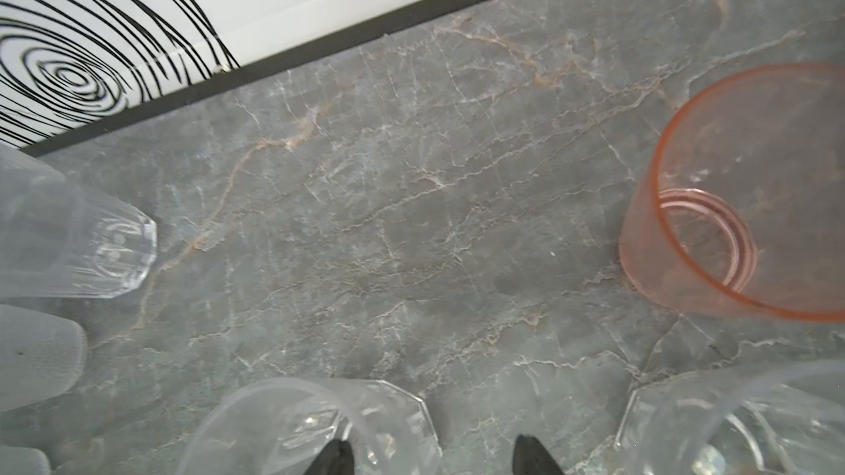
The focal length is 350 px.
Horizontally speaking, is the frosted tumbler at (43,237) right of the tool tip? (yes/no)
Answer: no
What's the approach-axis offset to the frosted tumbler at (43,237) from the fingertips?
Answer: 127 millimetres
